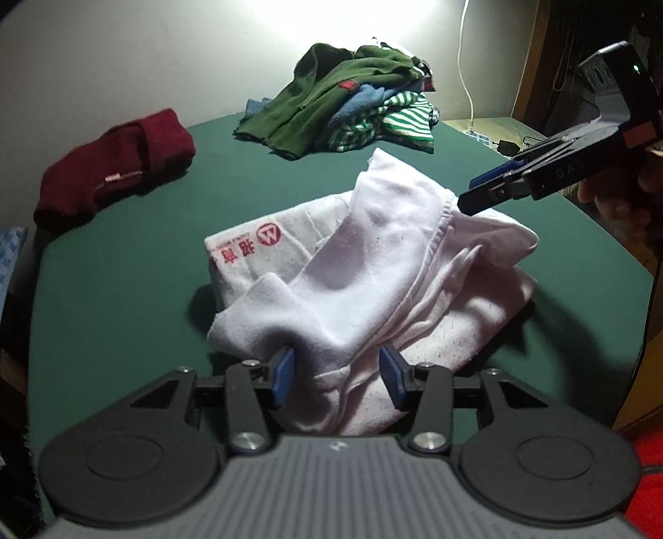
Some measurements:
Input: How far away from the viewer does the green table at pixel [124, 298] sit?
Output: Approximately 0.248 m
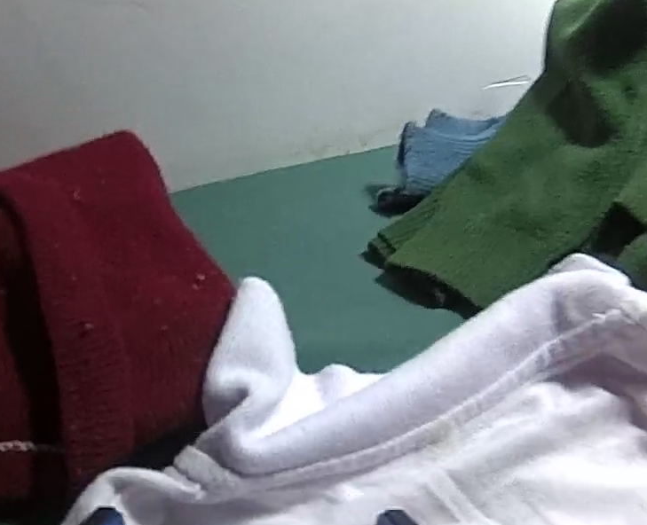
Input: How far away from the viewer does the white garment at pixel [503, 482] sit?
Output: Approximately 0.206 m
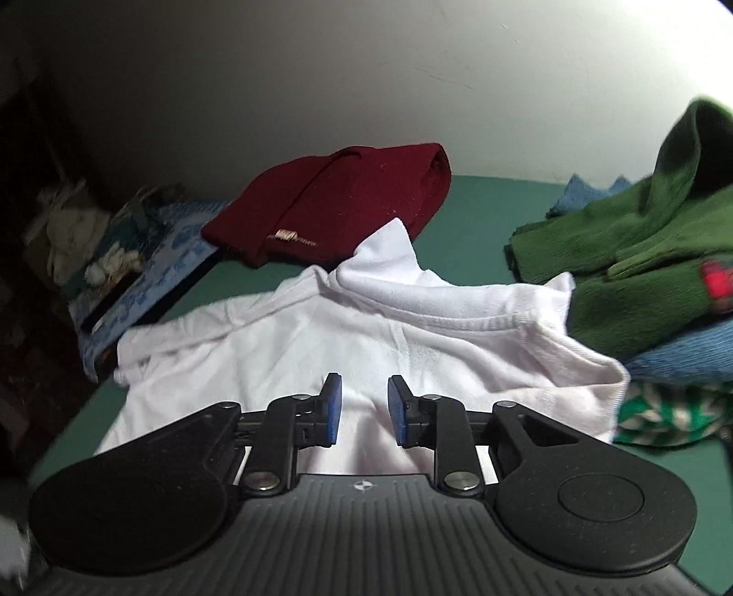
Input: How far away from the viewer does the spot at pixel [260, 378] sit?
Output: Approximately 0.271 m
